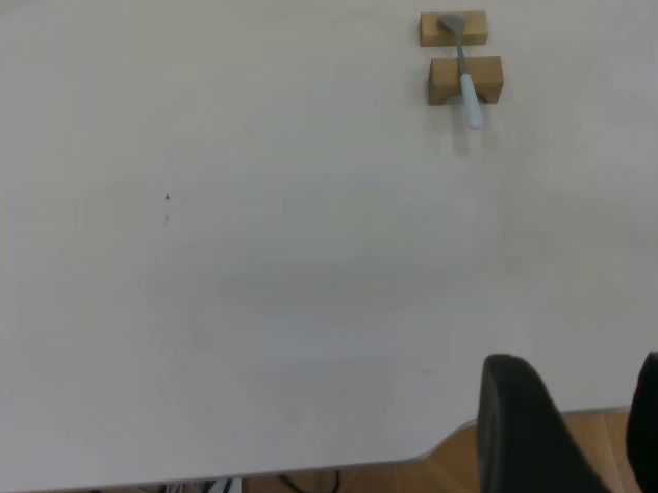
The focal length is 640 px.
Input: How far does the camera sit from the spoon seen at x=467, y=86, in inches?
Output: 21.3 inches
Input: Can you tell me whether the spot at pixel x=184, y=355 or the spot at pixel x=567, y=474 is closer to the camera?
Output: The spot at pixel x=567, y=474
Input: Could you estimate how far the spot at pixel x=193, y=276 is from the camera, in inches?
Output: 20.1 inches
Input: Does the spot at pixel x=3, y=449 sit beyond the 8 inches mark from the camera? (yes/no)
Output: Yes
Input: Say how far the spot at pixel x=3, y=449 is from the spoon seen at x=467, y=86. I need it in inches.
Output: 17.9 inches
